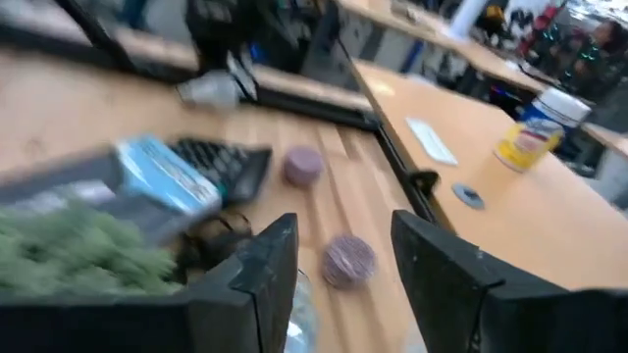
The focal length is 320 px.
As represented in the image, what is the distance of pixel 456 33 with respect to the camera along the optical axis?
8.349ft

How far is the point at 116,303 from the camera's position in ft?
0.112

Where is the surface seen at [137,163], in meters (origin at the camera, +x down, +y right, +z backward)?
(-0.016, -0.205, -0.372)

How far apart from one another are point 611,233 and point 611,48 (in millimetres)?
2609

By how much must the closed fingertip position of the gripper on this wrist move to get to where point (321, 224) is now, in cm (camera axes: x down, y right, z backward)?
(4.7, 0.2, -33.4)

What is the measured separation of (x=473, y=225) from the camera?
59.2cm

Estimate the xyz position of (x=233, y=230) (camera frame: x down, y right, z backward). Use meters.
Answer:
(0.059, -0.087, -0.351)

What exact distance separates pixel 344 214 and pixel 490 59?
2733 mm

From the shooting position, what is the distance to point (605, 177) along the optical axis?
2.117 m

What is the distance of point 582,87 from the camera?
2.568m

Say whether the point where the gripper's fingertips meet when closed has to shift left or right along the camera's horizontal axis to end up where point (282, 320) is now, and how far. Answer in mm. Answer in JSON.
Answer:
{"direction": "left", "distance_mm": 19}

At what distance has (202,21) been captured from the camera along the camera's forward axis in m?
0.377

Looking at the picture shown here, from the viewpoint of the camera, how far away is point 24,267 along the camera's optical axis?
0.172 m

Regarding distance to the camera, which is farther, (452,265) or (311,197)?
(311,197)

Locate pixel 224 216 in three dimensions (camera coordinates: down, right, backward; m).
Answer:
(0.047, -0.107, -0.386)

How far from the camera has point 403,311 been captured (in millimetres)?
384

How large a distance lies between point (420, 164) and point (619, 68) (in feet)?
9.449

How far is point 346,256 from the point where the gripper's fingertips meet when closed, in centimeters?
26.7

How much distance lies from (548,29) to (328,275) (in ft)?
11.587

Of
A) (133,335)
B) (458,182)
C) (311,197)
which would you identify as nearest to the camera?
(133,335)

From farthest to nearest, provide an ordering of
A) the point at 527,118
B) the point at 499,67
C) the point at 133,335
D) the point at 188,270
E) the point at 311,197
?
the point at 499,67 → the point at 527,118 → the point at 311,197 → the point at 188,270 → the point at 133,335

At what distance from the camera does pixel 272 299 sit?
0.074 m

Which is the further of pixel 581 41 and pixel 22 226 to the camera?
pixel 581 41

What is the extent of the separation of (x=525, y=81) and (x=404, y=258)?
9.602 feet

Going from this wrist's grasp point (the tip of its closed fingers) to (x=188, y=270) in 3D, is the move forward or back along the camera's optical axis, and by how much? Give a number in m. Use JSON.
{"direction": "forward", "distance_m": 0.209}

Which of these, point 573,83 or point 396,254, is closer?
point 396,254

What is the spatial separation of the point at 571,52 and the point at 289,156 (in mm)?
3296
